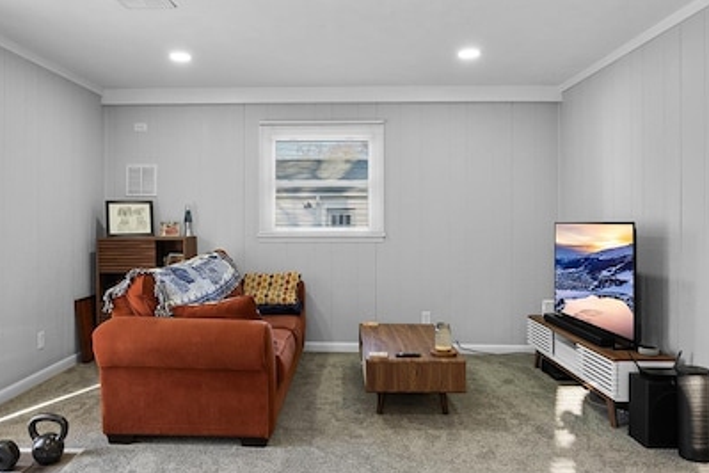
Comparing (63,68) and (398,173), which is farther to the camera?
(398,173)

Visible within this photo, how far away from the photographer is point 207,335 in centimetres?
290

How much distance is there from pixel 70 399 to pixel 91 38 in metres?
2.54

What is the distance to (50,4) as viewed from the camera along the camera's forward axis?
10.7 feet

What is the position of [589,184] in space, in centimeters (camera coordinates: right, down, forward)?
(194, -43, 491)

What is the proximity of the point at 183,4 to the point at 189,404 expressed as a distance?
90.2 inches

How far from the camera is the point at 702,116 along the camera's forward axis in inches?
131

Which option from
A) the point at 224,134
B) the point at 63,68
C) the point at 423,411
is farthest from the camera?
the point at 224,134

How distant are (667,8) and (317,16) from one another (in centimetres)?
206

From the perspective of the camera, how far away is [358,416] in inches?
141

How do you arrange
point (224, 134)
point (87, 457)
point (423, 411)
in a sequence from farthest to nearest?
point (224, 134)
point (423, 411)
point (87, 457)

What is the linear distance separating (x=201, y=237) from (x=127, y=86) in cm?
158

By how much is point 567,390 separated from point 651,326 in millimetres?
770

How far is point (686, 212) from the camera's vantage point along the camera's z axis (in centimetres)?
349

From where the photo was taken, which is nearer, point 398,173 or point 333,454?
point 333,454

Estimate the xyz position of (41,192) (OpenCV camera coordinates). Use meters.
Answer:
(-2.44, -0.34, 4.29)

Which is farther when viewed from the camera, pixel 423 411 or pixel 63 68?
pixel 63 68

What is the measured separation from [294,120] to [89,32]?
2.10 meters

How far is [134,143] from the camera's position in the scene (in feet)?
17.9

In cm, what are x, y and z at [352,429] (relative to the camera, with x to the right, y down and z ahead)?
(-2, 115, 337)

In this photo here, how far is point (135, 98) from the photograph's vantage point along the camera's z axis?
17.6ft

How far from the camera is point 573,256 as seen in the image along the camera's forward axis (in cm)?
436

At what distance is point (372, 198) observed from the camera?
18.2 ft
